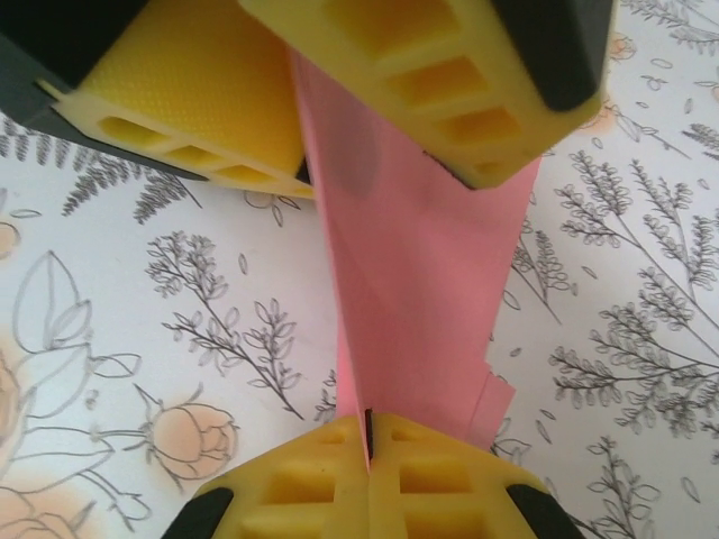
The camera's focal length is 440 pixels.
**Question:** Estimate the extra distance from the camera to the point at 615,227 compared with the point at 657,411. (Unit: mm) Roughly is fine.
**Answer:** 23 millimeters

**Question:** Estimate the extra distance from the camera to the point at 667,216 compared with the point at 266,440. (Unit: mm) Roughly is fine.
**Answer:** 40 millimeters

**Question:** Range to the point at 181,395? (Unit: mm) Roughly is fine.
**Answer:** 101 millimeters

**Question:** How far does the camera sit from the point at 571,337? (Unit: mm) Roughly is fine.
**Answer:** 118 millimeters

**Question:** Would you say the point at 155,331 sits under 82 millimeters away from the camera? Return a boolean.
**Answer:** false

